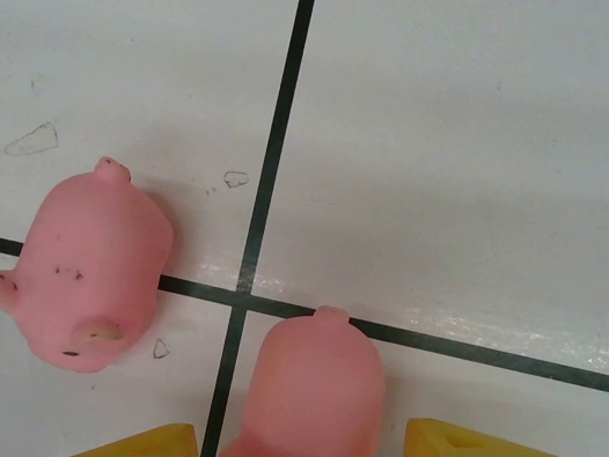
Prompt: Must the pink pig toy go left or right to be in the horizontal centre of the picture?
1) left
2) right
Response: 2

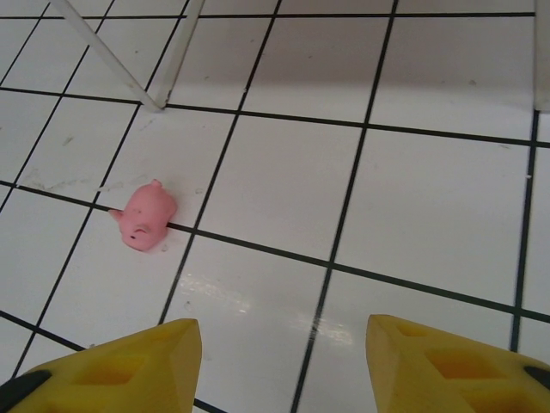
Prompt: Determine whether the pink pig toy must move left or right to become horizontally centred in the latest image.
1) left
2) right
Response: 2

